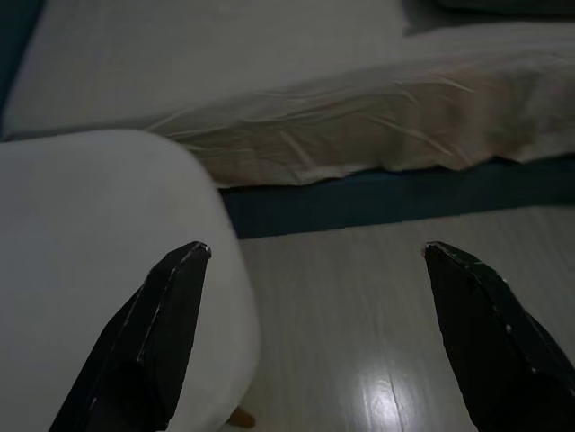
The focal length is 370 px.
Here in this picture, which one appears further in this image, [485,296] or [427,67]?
[427,67]

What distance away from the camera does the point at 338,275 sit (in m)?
0.848

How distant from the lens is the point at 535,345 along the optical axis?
0.066 metres

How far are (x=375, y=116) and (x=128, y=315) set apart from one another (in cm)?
58.9

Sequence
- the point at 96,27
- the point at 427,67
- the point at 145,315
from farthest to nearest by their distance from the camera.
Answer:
1. the point at 96,27
2. the point at 427,67
3. the point at 145,315

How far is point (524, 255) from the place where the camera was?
86.7 cm

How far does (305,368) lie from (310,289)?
0.552 feet

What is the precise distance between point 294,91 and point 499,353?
0.543 metres

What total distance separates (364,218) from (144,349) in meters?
0.835

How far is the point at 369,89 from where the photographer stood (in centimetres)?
56.7

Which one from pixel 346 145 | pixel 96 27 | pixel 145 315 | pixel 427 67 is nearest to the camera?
pixel 145 315

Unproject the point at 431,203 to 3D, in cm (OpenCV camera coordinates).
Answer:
(33.0, -3.0, 85.2)

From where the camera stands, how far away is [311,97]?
56.9cm

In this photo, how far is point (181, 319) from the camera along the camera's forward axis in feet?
0.284

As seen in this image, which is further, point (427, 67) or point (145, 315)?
point (427, 67)

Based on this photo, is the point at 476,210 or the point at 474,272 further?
the point at 476,210

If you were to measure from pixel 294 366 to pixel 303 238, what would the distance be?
296 millimetres

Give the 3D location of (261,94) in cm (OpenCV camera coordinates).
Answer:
(-4.3, -18.8, 56.7)

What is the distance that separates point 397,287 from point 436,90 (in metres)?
0.441

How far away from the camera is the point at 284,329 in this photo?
786mm

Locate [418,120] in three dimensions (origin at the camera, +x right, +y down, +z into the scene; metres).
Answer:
(0.217, -0.163, 0.618)

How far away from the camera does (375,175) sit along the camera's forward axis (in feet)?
2.443

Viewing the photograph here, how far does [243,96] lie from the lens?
0.569 meters
